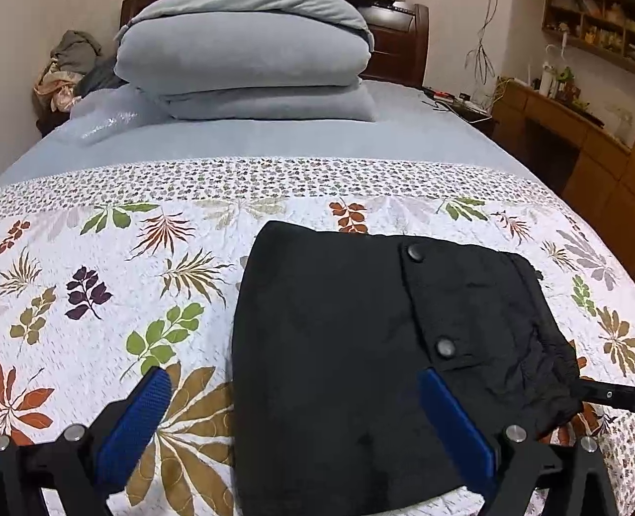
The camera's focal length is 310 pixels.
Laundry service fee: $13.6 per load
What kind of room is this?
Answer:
It looks like a bedroom.
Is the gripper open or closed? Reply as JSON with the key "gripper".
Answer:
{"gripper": "open"}
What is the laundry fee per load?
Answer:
The laundry fee is $13.6 per load.
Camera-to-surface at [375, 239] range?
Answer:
The camera sees the surface at [375, 239] at a depth of 27.1 cm.
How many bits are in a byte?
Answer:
Eight bits
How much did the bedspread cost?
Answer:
I can't tell the bedspread's cost from a photo.
